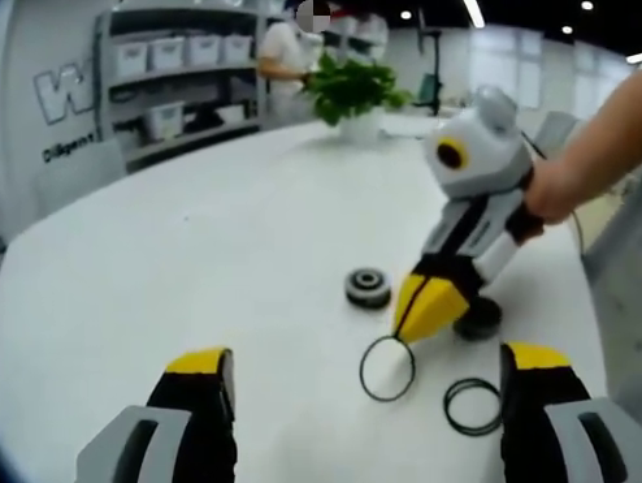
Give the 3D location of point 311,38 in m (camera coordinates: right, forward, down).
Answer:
(-0.107, 1.350, -1.217)

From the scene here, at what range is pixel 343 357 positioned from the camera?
200 millimetres

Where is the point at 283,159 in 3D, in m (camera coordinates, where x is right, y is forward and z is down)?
(-0.107, 0.743, -0.225)

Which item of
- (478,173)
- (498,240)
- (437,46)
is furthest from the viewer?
(437,46)

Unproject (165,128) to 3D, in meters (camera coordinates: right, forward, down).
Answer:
(-1.296, 1.853, -0.869)

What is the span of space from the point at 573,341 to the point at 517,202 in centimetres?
15.2

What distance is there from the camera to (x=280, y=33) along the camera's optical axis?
126.6cm

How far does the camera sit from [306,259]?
319 millimetres

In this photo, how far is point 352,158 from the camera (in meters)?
0.71

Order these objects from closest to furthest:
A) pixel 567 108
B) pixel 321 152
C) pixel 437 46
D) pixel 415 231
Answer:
pixel 415 231 → pixel 321 152 → pixel 437 46 → pixel 567 108

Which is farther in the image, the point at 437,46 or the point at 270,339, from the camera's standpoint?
the point at 437,46

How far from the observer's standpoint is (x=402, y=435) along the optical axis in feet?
0.46

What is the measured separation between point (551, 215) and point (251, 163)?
0.71 metres

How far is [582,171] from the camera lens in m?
0.15

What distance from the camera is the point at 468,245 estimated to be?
16.5 centimetres

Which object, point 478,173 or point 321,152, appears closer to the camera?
point 478,173

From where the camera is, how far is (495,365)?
168 millimetres

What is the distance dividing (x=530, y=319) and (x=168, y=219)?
1.783 ft

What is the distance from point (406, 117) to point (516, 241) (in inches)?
63.46

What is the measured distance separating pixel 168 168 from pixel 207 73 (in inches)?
72.10

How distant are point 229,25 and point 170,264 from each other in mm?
2744

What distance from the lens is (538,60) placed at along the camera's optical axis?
9.612 ft

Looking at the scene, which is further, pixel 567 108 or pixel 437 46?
pixel 567 108
